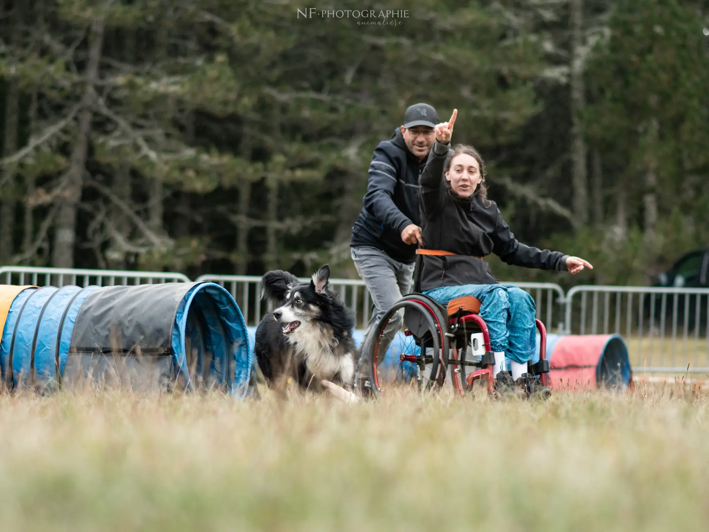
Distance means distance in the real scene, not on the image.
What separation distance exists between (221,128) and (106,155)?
879cm

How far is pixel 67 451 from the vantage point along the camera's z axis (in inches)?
233

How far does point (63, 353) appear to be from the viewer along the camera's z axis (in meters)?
11.0

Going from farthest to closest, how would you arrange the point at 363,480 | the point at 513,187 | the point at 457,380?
the point at 513,187
the point at 457,380
the point at 363,480

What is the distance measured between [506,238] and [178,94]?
68.9 feet

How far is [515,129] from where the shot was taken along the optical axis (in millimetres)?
38346

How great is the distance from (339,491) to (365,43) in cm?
3266

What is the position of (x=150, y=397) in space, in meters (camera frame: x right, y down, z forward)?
(-1.01, 0.65, 8.96)

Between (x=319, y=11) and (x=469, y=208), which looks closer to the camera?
(x=469, y=208)

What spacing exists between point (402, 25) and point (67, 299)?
26355mm

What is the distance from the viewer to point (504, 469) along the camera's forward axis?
5.59 m

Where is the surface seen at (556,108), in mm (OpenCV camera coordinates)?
(5342, -4177, 48160)

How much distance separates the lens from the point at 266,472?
5.48 m

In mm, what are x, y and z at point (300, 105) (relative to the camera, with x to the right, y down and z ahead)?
(-1067, -3178, 35905)

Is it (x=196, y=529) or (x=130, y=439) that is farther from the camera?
(x=130, y=439)

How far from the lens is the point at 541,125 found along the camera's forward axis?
157 ft

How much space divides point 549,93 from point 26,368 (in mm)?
38011

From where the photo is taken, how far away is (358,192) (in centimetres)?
3656

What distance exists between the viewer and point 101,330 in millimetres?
10960

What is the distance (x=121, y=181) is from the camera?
38.3 meters

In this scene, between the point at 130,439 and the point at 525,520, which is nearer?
the point at 525,520

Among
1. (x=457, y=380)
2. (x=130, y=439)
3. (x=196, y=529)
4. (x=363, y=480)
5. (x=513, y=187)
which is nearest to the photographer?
(x=196, y=529)

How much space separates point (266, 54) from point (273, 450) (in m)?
28.8
